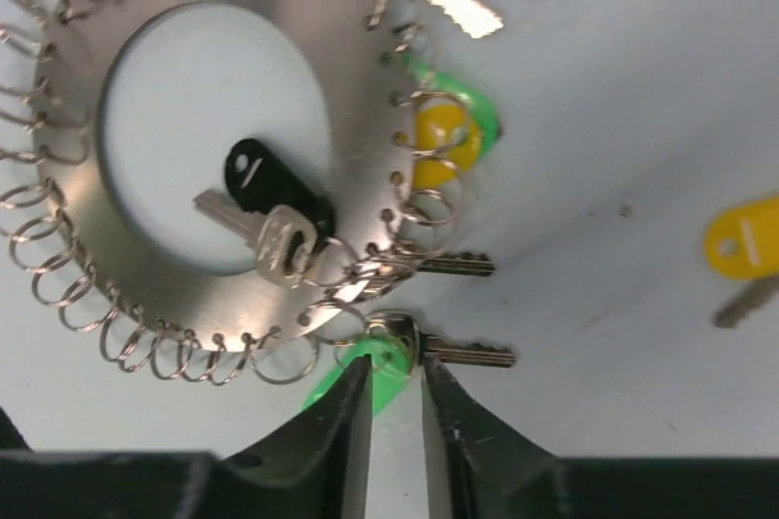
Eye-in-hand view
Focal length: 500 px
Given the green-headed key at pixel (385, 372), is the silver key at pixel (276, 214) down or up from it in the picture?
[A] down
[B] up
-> B
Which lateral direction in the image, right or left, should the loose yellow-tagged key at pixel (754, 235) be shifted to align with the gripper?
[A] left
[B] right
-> A
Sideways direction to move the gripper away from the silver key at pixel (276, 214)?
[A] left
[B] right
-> B
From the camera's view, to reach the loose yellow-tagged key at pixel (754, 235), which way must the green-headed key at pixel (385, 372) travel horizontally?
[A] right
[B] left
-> A
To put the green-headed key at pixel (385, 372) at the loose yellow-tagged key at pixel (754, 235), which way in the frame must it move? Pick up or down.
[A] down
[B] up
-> B
